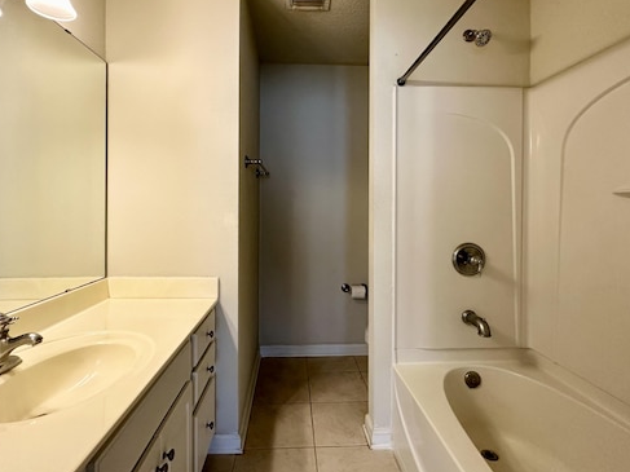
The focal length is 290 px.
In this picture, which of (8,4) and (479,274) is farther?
(479,274)

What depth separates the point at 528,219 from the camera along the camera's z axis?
1588 millimetres

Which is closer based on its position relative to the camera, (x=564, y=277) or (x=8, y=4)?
(x=8, y=4)

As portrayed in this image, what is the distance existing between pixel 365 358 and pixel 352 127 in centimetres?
198

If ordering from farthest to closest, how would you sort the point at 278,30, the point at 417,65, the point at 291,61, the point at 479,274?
the point at 291,61
the point at 278,30
the point at 479,274
the point at 417,65

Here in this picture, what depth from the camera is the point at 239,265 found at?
1525 millimetres

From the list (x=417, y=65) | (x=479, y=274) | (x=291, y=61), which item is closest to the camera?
(x=417, y=65)

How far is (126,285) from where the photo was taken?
4.82 ft

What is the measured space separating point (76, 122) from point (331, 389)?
2.15m

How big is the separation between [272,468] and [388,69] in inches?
81.4

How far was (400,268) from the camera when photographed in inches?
61.7

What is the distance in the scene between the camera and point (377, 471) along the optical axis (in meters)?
1.51

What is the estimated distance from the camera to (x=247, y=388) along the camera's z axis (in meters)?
1.87

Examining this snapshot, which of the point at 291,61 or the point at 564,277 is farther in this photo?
the point at 291,61

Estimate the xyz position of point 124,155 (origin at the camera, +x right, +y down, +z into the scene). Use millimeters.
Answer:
(-948, -409, 1418)

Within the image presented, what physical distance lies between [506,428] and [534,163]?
1.32 m

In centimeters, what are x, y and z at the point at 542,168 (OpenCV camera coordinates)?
(117, -36, 150)

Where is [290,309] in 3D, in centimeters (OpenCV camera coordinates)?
(-21, 61, 258)

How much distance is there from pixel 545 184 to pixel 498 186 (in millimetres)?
205

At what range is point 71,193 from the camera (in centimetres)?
125

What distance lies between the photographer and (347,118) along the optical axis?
2.45 m

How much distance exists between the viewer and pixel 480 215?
1572 millimetres

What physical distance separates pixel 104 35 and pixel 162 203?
884 mm
